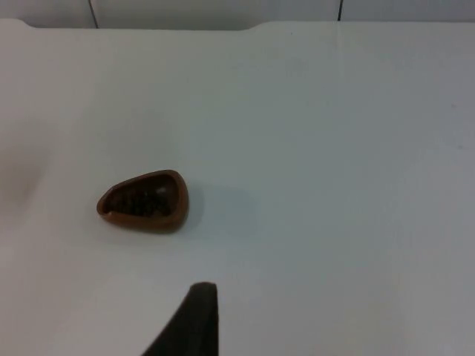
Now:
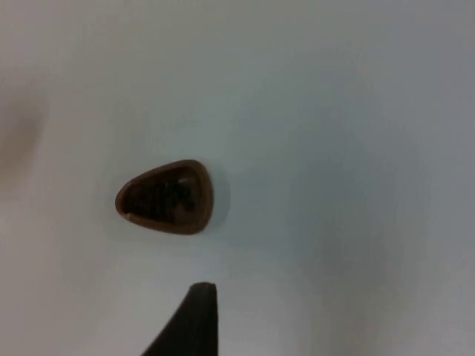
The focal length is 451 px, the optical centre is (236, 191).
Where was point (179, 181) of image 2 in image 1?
[157, 191]
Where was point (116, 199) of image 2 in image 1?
[98, 203]
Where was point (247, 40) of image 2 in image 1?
[221, 98]
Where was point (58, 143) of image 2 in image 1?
[47, 167]
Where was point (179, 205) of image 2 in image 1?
[157, 211]
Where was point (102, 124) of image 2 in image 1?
[89, 153]
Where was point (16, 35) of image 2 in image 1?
[20, 92]
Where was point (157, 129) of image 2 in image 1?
[140, 156]
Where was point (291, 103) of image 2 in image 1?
[258, 138]
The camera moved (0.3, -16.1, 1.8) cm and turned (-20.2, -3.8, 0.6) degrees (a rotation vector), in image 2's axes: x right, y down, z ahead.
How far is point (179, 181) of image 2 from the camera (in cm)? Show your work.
Same point in image 1: (157, 191)
Lens distortion: small
Corrected for the turn = (157, 191) rotated by (20.2, 3.8, -0.6) degrees = (183, 27)
Disparity in y = 27 - 181 = -154 px
Pixels from centre = 27 - 191 = -164 px
Depth = (focal length * move down - pixels from centre * move ahead) / disparity = (451 * (-16.1) - (-164) * 1.8) / (-154) = (-7261.1 - (-295.2)) / (-154) = -6965.9 / (-154) = 45.2 cm
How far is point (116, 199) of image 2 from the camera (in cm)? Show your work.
Same point in image 1: (98, 203)
Lens distortion: small
Corrected for the turn = (98, 203) rotated by (20.2, 3.8, -0.6) degrees = (123, 41)
Disparity in y = 41 - 199 = -158 px
Pixels from centre = 41 - 191 = -150 px
Depth = (focal length * move down - pixels from centre * move ahead) / disparity = (451 * (-16.1) - (-150) * 1.8) / (-158) = (-7261.1 - (-270)) / (-158) = -6991.1 / (-158) = 44.2 cm
